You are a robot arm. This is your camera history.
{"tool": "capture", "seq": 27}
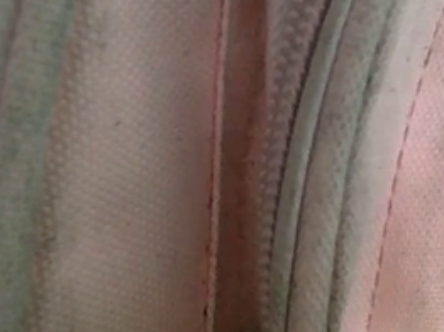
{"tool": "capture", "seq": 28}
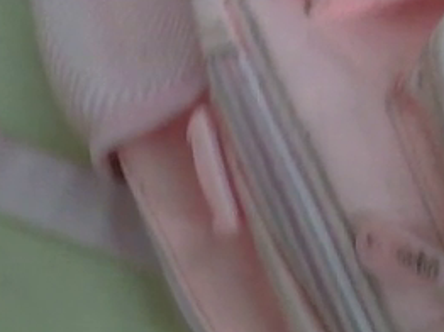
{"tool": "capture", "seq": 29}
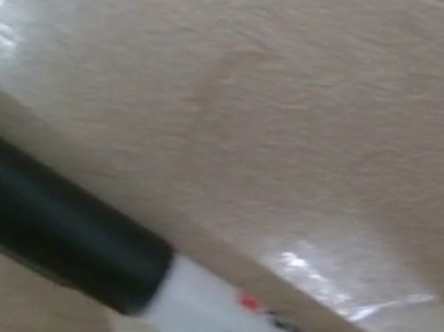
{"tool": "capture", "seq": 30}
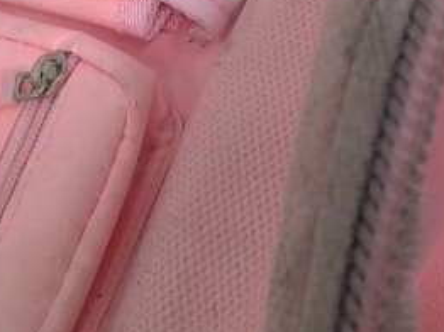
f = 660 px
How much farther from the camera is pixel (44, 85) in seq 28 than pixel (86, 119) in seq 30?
2.9 inches
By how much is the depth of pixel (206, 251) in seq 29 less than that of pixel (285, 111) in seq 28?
3.5 inches
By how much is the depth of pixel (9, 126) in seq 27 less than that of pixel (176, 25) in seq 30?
4.9 inches
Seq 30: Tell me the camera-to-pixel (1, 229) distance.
Roughly 7.1 inches
